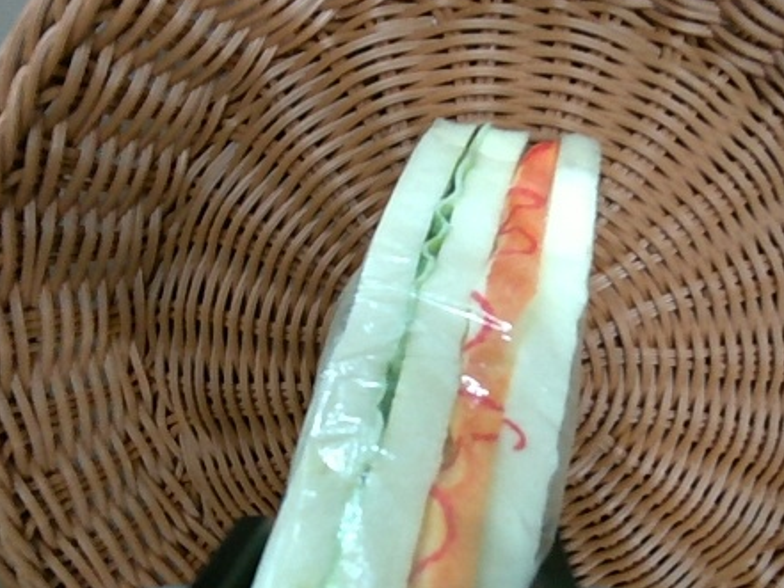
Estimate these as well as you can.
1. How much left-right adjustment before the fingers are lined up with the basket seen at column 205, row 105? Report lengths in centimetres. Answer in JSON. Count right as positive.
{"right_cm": -6.0}
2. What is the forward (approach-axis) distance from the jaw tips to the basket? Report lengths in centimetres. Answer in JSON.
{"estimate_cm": 5.6}
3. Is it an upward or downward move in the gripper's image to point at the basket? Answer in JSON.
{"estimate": "up"}
